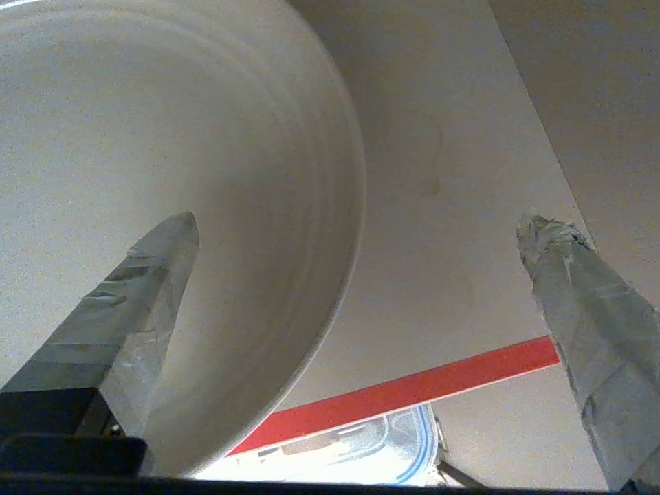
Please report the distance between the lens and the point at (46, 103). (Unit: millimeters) 176
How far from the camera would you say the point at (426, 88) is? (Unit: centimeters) 19.2
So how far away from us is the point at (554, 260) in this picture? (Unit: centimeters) 10.5
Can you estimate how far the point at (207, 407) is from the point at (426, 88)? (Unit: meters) 0.154
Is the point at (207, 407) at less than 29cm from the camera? Yes.
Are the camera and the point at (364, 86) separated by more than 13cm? Yes.
